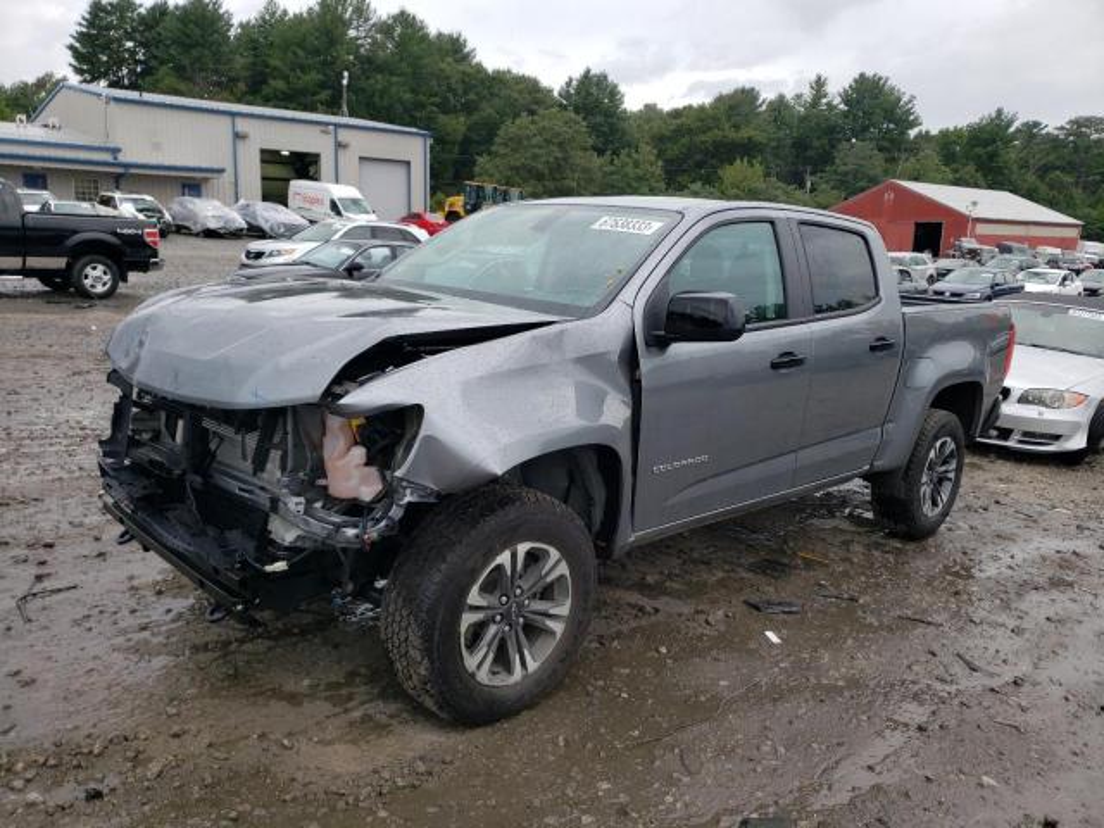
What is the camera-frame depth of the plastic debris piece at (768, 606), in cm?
464.5
